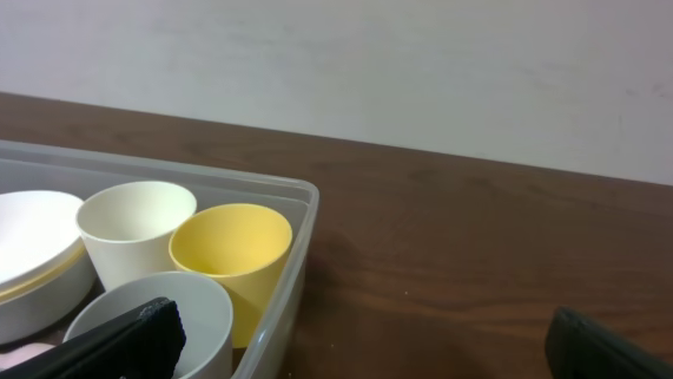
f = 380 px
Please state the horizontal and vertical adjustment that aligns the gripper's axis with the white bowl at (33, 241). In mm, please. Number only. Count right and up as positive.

(-238, -75)

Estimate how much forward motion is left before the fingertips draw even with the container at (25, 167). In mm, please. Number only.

213

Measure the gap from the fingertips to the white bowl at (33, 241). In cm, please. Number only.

29.8

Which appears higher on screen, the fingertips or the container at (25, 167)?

The container at (25, 167).

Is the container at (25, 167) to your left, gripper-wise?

Yep.

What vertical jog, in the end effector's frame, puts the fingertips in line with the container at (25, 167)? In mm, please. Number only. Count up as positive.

-35

